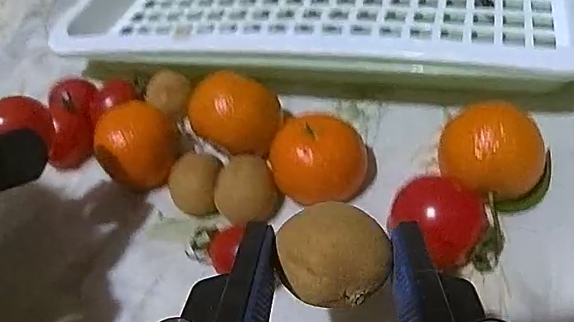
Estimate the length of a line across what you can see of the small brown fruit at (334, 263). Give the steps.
Real span ≈ 2.5 cm
Edges: (330, 202), (338, 307)
Span in pixels = √((338 − 330)² + (307 − 202)²) = 105 px
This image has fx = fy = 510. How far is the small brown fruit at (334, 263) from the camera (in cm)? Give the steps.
Distance from the camera = focal length × real span / span in pixels = 510 × 2.5 / 105 = 12.1 cm
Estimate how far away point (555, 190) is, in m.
0.179
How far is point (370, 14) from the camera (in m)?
0.276
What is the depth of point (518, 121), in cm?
16.9
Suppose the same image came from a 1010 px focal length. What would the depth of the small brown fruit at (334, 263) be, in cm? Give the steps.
Distance from the camera = focal length × real span / span in pixels = 1010 × 2.5 / 105 = 24.0 cm
